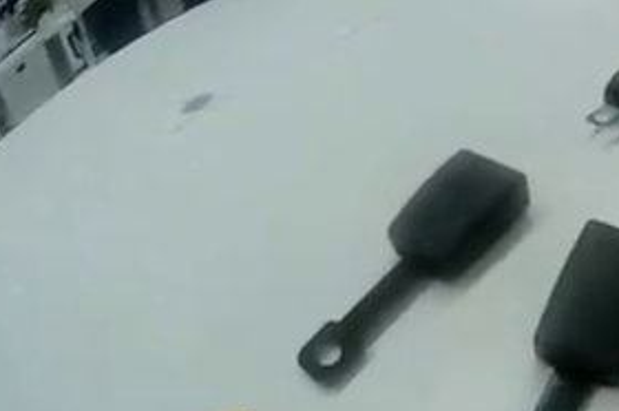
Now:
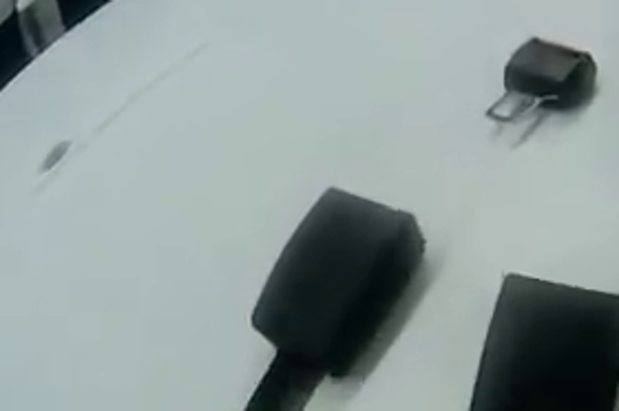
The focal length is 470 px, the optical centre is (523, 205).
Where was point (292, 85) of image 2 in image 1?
[428, 77]
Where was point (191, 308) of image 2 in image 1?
[328, 224]
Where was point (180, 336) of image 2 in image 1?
[315, 244]
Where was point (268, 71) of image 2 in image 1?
[406, 64]
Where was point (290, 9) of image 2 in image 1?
[424, 17]
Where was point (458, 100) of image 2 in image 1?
[565, 106]
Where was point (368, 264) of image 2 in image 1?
[487, 201]
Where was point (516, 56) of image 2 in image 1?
[615, 78]
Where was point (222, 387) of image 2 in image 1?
[347, 282]
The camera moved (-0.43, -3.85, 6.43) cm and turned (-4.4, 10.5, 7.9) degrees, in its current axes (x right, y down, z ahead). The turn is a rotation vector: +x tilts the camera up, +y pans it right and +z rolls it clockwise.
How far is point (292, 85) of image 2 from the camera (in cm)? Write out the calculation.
In image 1: (428, 77)
Lens distortion: too large to triangulate
Estimated depth ≈ 30.9 cm
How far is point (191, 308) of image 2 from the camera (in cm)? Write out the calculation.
In image 1: (328, 224)
Lens distortion: too large to triangulate
Estimated depth ≈ 18.5 cm
